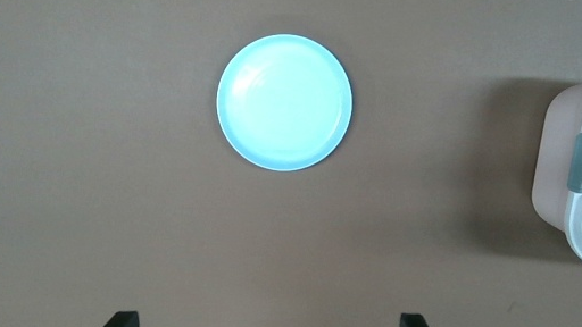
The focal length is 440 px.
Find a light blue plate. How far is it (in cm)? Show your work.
Position in the image: (284, 92)
Edges: (284, 35), (284, 170)
Apparent span = 170 - 35 = 135 px
True span ≈ 18.5 cm
Depth = focal length * true span / apparent span = 440 * 18.5 / 135 = 60.3 cm
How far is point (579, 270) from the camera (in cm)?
64.8
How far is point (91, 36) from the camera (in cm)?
61.6
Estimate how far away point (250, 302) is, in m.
0.667
